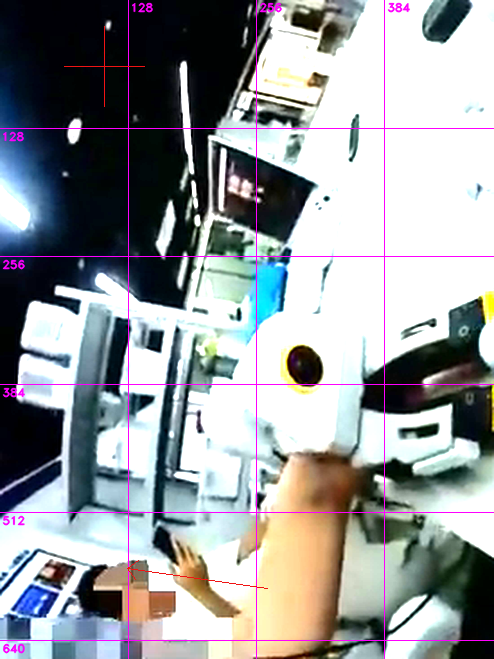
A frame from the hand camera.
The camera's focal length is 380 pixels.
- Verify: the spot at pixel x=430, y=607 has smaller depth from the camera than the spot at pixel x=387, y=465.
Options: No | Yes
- No
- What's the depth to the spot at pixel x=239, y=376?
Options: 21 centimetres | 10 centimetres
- 21 centimetres
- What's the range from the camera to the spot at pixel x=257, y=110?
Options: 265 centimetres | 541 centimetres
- 541 centimetres
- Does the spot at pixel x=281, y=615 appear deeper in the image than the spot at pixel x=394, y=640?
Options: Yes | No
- No
